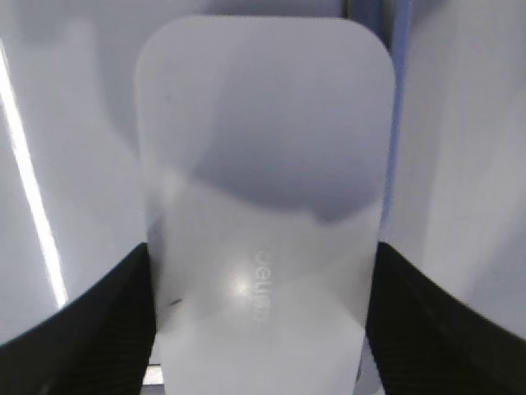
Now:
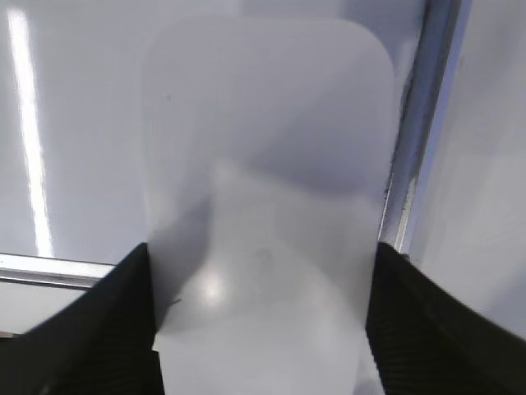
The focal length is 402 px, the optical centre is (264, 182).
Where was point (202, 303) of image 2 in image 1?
moved
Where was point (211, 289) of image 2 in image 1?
moved
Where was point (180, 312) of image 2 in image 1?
moved
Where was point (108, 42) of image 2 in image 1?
out of view
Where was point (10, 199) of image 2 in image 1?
out of view
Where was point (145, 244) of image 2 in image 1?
on the gripper
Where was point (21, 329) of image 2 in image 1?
out of view
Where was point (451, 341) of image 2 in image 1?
on the gripper
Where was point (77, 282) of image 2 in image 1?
out of view
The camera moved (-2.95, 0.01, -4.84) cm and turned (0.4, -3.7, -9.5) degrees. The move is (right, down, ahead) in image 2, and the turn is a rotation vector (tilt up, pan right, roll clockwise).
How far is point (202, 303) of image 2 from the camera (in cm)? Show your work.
In image 1: it moved, so can't triangulate
Depth by eye ~ 11.3 cm
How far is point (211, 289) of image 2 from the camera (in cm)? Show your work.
In image 1: it moved, so can't triangulate
Depth by eye ~ 11.1 cm
